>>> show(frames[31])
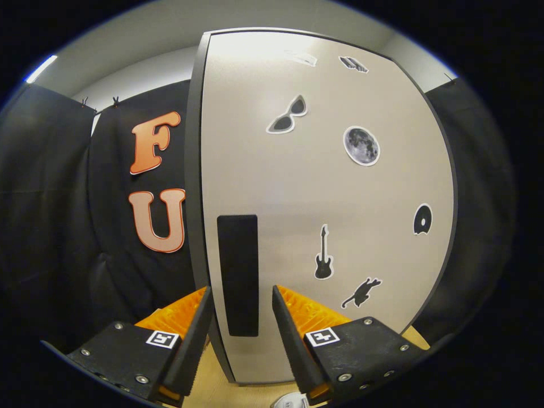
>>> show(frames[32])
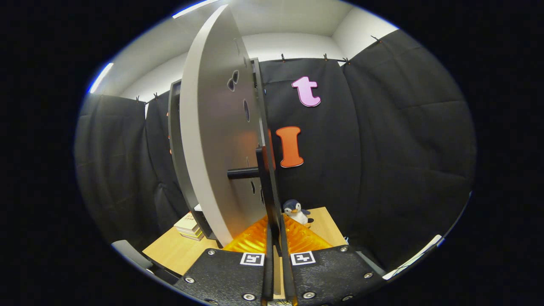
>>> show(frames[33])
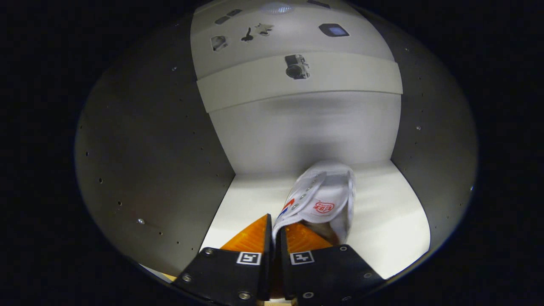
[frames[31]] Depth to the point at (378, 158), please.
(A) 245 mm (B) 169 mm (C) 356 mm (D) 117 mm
B
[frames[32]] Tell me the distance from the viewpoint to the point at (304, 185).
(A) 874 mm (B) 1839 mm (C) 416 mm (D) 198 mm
A
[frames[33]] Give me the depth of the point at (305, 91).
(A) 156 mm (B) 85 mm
A
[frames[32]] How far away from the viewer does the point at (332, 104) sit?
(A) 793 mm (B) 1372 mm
A
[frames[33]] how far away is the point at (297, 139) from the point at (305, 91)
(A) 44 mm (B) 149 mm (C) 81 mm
C
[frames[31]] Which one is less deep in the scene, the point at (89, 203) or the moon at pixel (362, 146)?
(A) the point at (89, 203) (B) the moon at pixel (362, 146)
B
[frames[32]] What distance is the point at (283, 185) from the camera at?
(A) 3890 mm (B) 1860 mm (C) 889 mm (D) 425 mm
C
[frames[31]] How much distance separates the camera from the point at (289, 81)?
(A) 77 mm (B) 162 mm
B
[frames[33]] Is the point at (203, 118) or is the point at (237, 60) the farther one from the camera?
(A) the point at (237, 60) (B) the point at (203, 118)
B
